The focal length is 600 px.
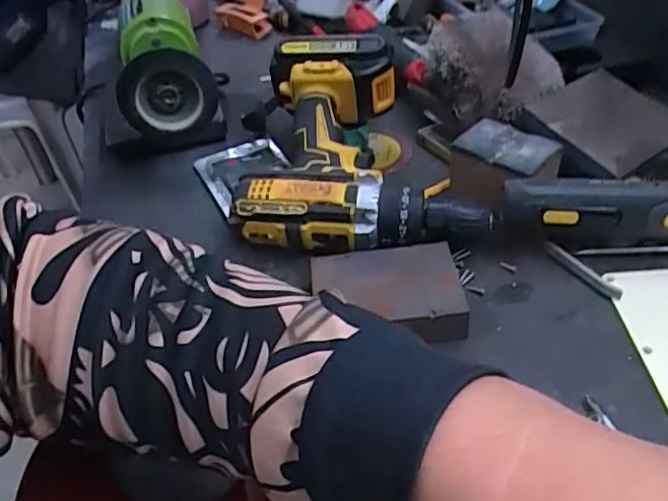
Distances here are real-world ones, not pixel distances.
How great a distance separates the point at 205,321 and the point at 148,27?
16.96 inches

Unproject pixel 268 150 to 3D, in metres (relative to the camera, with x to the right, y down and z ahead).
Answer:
(-0.066, -0.101, 0.601)

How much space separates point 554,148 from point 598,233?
0.253ft

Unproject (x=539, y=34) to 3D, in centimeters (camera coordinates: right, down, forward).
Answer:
(22.5, -23.6, 65.5)

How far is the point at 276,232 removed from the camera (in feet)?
1.487

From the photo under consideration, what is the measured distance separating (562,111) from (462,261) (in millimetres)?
172

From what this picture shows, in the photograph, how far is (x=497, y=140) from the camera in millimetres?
476

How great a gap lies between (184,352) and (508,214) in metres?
0.279

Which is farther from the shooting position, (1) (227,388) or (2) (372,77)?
(2) (372,77)

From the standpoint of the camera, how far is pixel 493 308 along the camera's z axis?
41.2 centimetres

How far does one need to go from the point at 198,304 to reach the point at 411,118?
1.485 ft

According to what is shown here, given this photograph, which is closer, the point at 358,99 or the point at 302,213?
the point at 302,213

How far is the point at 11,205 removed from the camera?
27.0 centimetres

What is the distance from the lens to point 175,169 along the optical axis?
1.964 ft

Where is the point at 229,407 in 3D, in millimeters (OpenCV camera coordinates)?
(-35, 53, 203)

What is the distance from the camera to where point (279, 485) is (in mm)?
197

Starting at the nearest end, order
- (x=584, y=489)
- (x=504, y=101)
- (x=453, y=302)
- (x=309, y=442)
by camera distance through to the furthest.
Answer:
(x=584, y=489)
(x=309, y=442)
(x=453, y=302)
(x=504, y=101)

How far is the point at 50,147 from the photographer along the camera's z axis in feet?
5.733

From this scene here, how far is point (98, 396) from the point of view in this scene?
233mm

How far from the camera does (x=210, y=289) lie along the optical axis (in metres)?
0.226

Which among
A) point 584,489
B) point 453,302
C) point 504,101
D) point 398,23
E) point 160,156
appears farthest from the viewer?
point 398,23

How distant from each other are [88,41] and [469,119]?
2.269 feet
